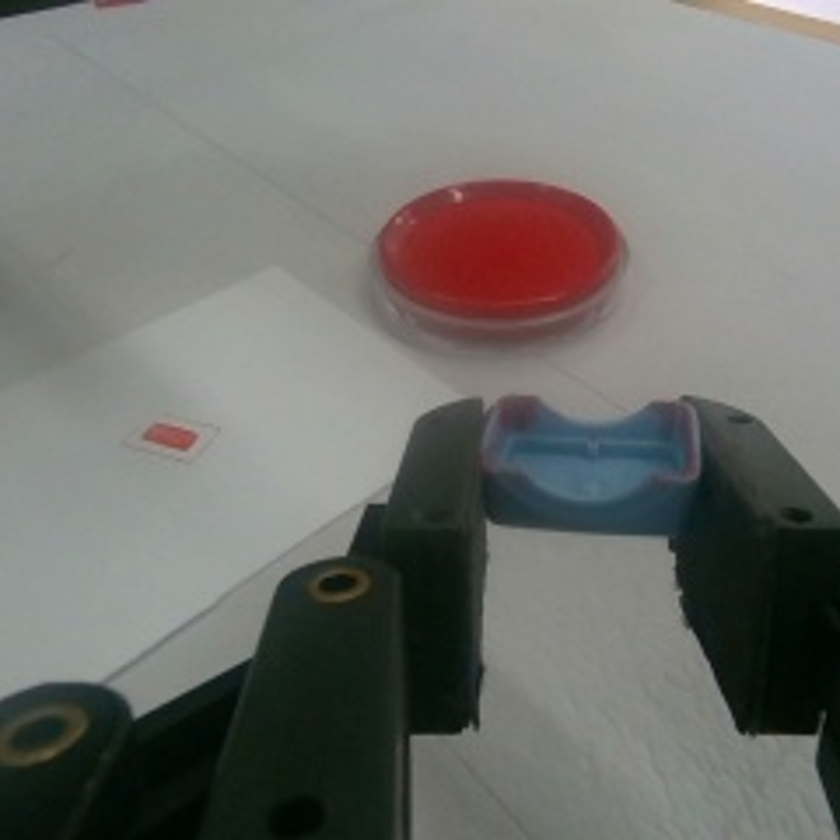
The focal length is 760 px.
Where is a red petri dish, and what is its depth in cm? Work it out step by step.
Position in the image: (502, 250)
Endpoints: (379, 259), (621, 259)
Span in the image = 621 − 379 = 242 px
Physical span ≈ 7.3 cm
Depth = focal length × physical span ÷ span in the image = 760 × 7.3 ÷ 242 = 22.9 cm
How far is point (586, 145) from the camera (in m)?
0.317
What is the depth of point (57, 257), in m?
0.261
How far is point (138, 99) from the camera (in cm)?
35.3
